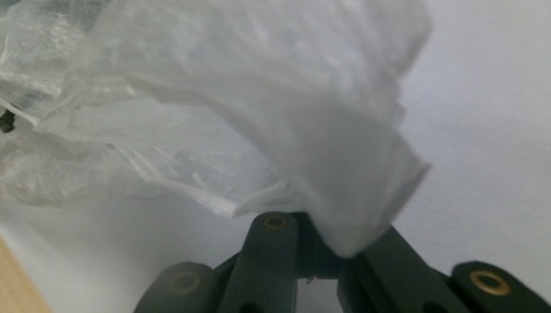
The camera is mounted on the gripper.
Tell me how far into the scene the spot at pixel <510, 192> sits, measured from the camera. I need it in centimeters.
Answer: approx. 12.7 centimeters
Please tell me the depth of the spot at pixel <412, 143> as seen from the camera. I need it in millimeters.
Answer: approx. 139 millimeters
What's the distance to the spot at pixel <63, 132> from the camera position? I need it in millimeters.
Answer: approx. 158 millimeters
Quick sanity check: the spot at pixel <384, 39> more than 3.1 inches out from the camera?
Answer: yes
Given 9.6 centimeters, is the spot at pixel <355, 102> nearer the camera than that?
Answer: no
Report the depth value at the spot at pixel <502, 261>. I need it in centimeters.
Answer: approx. 11.5 centimeters
